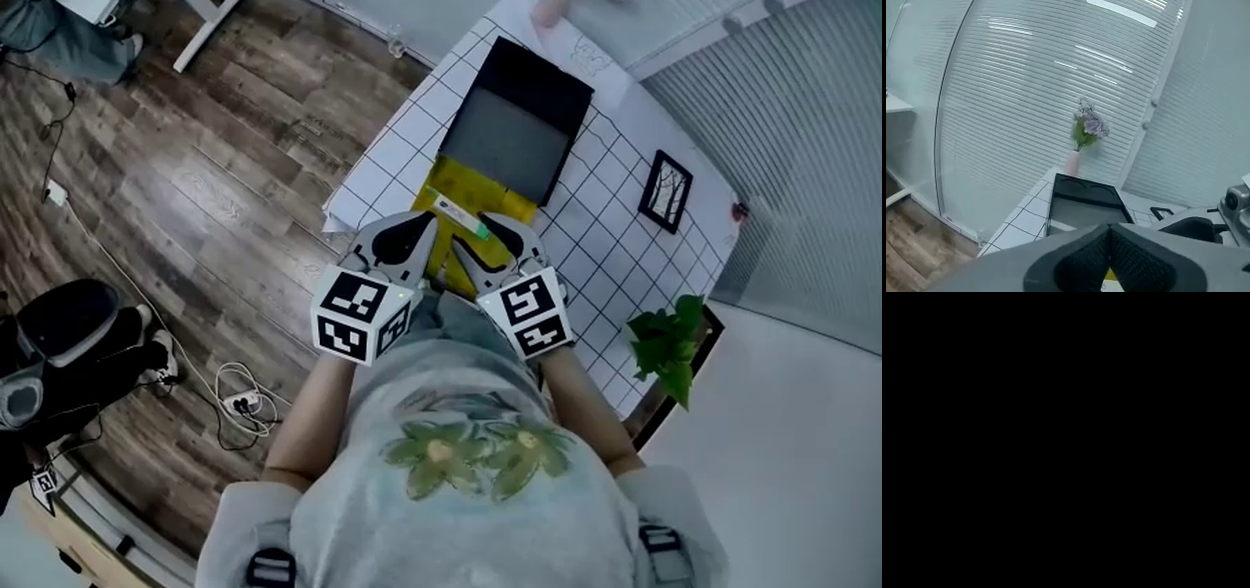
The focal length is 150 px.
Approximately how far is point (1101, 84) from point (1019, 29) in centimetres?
47.3

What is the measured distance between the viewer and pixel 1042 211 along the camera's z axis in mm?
395

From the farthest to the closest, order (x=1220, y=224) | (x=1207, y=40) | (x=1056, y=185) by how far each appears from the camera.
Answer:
1. (x=1207, y=40)
2. (x=1056, y=185)
3. (x=1220, y=224)

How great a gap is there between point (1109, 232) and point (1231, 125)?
924 mm

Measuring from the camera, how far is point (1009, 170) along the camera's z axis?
75.5 cm

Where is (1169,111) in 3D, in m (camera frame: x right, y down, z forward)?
(0.446, -0.164, 0.560)

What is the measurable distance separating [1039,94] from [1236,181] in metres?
1.206

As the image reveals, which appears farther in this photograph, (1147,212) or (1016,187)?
(1016,187)

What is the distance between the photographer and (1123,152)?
639 millimetres

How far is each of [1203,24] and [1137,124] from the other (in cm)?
64.8

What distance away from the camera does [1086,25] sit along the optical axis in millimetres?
565

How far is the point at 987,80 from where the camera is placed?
69.1cm

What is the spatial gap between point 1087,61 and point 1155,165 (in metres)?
0.565

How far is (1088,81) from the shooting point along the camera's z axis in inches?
24.09

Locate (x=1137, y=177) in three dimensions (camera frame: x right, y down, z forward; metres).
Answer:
(0.322, 0.152, 0.646)

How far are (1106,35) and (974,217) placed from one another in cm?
124.6

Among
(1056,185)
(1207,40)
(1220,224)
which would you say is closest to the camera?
(1220,224)

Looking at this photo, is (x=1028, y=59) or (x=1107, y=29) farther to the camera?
(x=1028, y=59)

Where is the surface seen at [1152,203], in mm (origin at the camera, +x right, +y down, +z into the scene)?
(379, 269, 583)

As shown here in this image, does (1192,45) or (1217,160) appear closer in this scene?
(1192,45)

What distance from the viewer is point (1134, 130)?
24.12 inches

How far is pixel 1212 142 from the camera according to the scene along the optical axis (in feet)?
1.748

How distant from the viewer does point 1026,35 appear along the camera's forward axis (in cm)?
62.0
